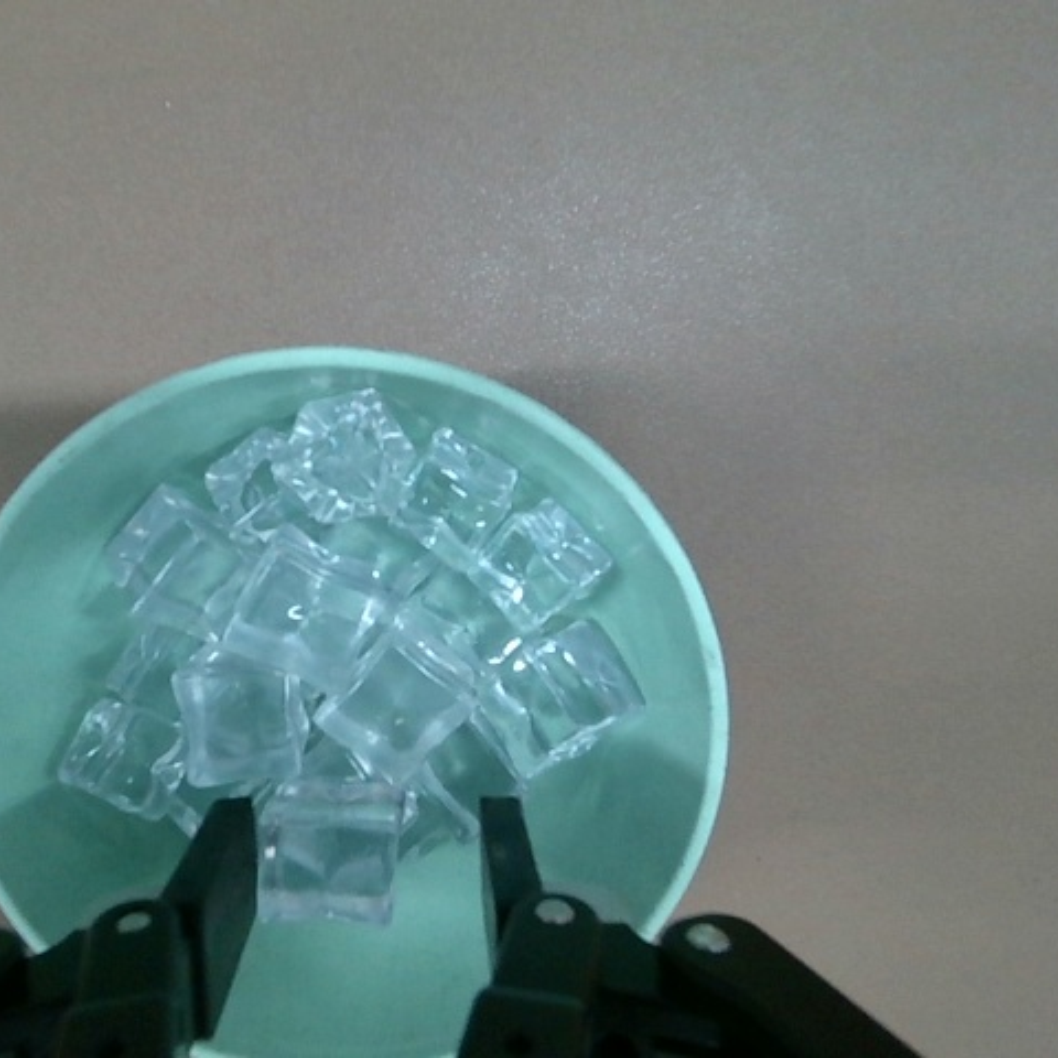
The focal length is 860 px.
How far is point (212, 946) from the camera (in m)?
0.127
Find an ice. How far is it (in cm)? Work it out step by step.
Position in the image: (325, 832)
Edges: (262, 848), (396, 853)
Apparent size = √((396 − 262)² + (853 − 848)²) = 134 px
Actual size ≈ 2.4 cm
Distance from the camera = focal length × actual size ÷ apparent size = 860 × 2.4 ÷ 134 = 15.4 cm
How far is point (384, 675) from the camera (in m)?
0.161
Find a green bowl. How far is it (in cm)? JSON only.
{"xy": [620, 816], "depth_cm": 15.3}
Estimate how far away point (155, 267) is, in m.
0.180
